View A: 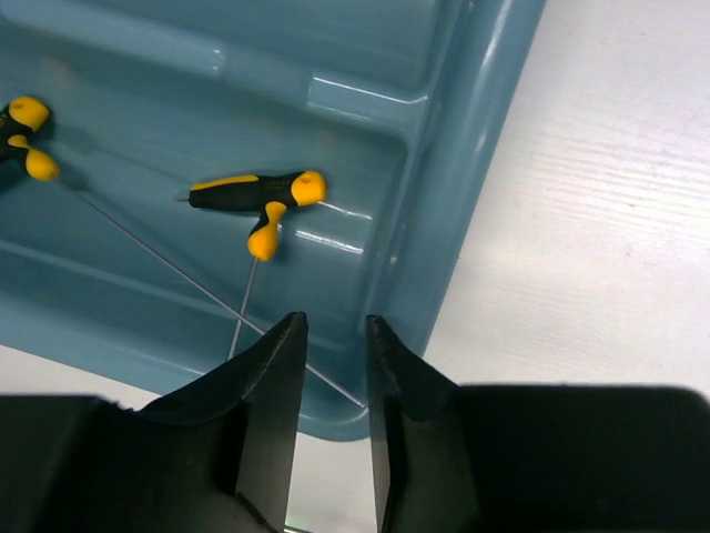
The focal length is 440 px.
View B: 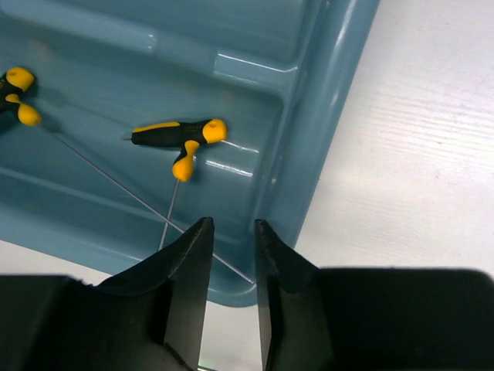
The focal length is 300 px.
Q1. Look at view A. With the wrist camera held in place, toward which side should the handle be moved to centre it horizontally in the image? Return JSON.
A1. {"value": "right"}

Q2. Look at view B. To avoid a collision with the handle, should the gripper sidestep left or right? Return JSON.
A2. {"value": "right"}

